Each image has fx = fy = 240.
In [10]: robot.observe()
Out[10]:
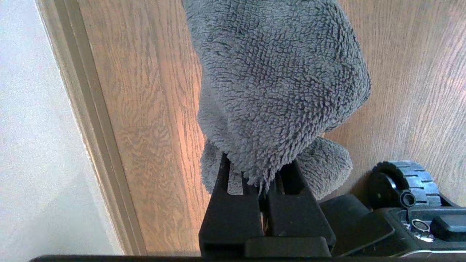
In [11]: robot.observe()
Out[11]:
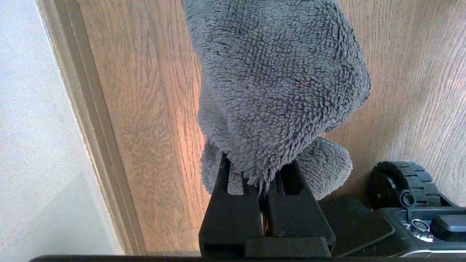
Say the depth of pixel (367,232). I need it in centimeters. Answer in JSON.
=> {"value_cm": 36.5}
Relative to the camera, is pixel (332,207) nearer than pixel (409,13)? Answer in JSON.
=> {"value": false}
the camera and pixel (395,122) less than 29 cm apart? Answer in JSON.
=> {"value": false}
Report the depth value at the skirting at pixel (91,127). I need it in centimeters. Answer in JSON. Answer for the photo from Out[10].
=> {"value_cm": 45.1}
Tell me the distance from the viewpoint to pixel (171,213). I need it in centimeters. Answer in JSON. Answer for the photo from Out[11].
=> {"value_cm": 62.2}
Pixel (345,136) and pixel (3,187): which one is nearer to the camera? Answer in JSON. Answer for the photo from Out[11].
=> {"value": "pixel (3,187)"}
